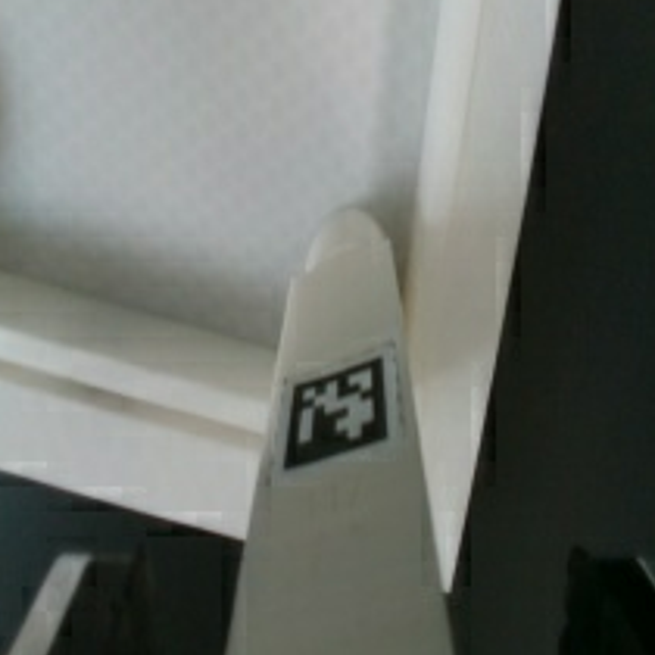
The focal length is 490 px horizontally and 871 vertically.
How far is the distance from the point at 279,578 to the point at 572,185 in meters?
0.14

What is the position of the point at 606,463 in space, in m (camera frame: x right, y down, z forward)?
(0.111, 0.030, 0.197)

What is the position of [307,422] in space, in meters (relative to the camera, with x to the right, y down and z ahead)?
(-0.004, 0.011, 0.102)

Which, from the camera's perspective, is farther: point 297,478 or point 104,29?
point 104,29

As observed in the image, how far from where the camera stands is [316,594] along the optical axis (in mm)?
73

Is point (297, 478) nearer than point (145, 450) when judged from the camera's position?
Yes

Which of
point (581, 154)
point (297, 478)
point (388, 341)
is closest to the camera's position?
point (297, 478)

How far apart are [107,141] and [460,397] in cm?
13.1

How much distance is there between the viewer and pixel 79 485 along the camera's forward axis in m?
0.17

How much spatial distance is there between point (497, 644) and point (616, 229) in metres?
0.11

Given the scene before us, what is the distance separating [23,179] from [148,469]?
7.4 centimetres

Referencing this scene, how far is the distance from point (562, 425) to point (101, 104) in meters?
0.18

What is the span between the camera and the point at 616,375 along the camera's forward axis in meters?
0.19

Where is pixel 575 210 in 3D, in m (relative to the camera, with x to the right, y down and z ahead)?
(0.088, -0.023, 0.176)

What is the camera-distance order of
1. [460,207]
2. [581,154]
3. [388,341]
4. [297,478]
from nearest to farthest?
1. [297,478]
2. [388,341]
3. [460,207]
4. [581,154]

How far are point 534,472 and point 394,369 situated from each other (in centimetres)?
11.9

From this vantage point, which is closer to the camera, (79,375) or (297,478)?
(297,478)

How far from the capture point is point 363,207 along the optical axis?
6.96 inches

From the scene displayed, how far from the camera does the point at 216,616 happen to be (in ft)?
0.71

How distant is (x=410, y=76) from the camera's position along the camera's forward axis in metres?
0.17

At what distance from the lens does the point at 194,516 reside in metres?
0.17

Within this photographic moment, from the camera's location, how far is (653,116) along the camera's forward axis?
16.9 cm

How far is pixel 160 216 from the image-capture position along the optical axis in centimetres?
17.9
